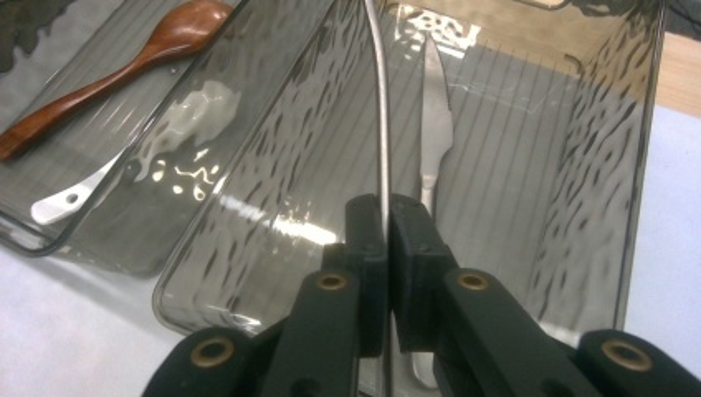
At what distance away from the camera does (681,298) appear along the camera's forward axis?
20.1 centimetres

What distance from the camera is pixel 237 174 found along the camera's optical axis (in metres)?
0.150

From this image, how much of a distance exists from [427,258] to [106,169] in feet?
0.741

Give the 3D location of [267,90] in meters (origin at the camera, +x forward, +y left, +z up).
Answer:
(0.233, 0.054, 0.071)

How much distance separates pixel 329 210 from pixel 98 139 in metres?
0.161

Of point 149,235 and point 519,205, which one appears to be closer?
point 149,235

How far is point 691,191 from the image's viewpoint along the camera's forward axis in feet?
0.732

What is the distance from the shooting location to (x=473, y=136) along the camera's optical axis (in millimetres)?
235

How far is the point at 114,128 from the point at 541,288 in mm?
278

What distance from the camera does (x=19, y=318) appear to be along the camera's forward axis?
0.650 ft

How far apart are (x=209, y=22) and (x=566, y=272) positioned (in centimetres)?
27.0

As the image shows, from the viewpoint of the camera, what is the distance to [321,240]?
0.690 feet

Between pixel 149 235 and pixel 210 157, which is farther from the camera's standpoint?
pixel 210 157

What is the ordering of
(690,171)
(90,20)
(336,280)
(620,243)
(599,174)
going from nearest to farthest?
1. (336,280)
2. (620,243)
3. (599,174)
4. (690,171)
5. (90,20)

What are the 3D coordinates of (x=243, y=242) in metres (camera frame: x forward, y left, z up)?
(0.180, 0.053, -0.022)

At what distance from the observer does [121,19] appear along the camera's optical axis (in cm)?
27.2

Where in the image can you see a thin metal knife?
(379,91)

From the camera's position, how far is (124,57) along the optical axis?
0.259 meters
